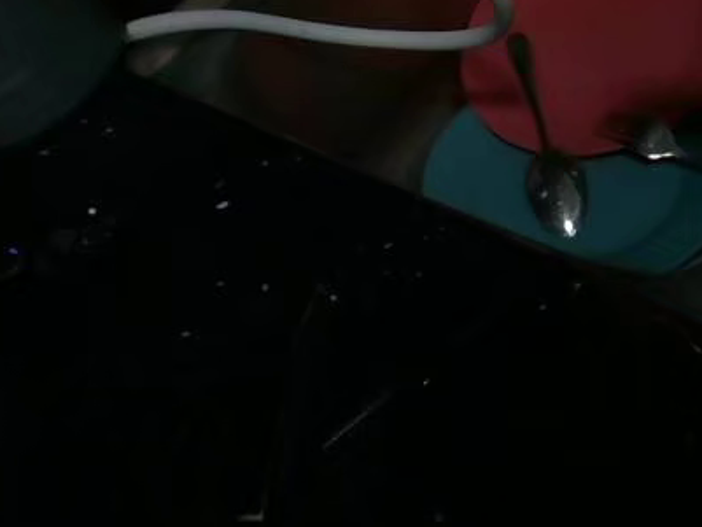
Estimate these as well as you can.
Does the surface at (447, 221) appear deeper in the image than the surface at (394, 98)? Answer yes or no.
No
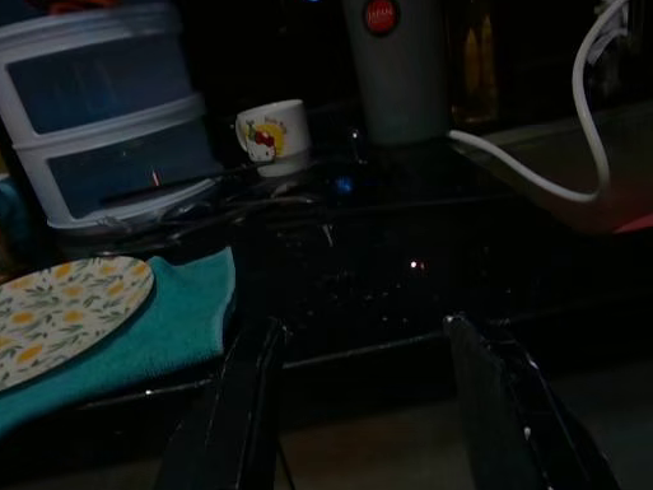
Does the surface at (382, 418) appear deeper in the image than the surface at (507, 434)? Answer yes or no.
Yes
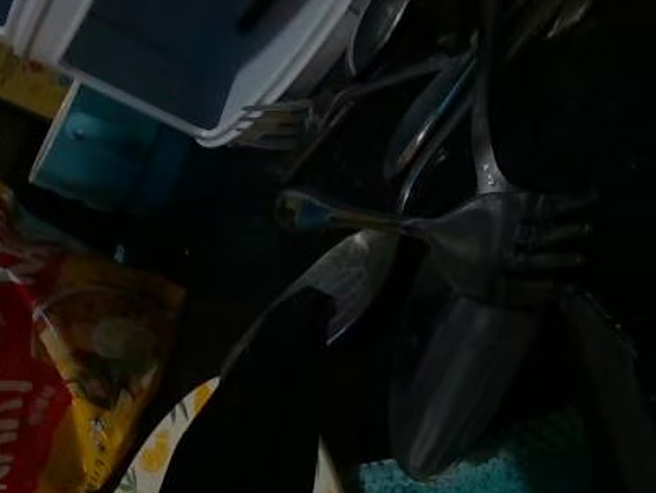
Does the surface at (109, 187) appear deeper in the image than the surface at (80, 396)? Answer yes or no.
Yes
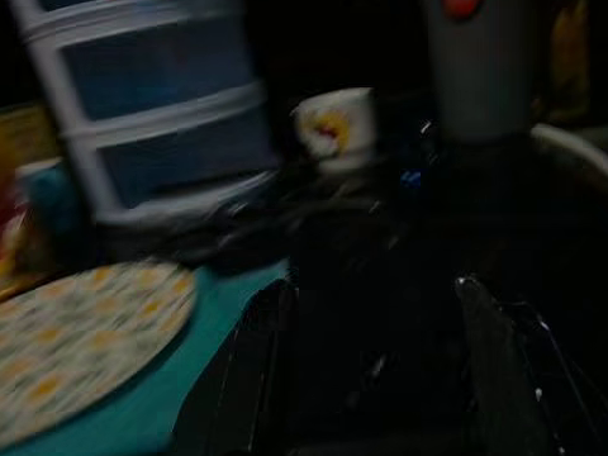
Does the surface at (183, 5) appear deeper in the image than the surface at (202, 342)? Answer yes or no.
Yes
